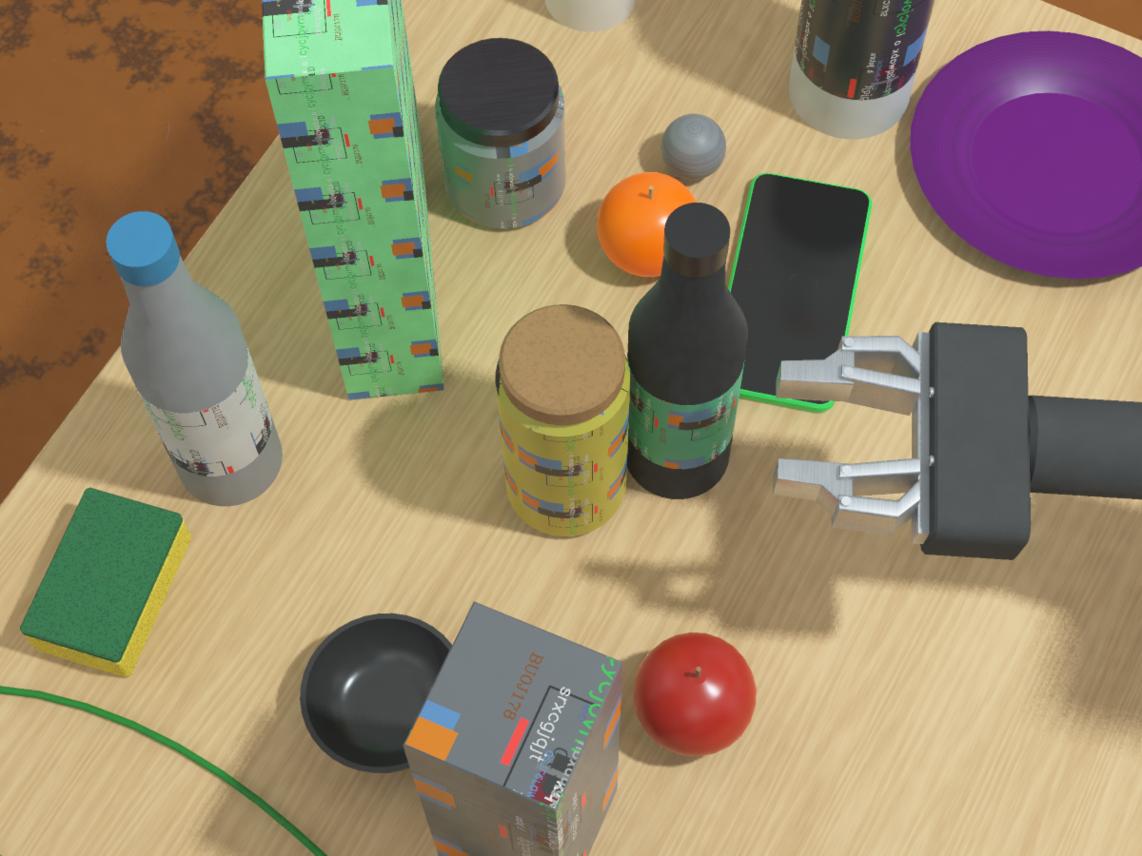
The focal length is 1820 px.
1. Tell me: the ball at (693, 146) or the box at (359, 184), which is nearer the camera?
box
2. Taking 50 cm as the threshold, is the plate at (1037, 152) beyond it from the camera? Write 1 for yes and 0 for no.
1
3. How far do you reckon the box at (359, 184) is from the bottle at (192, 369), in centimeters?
12.5
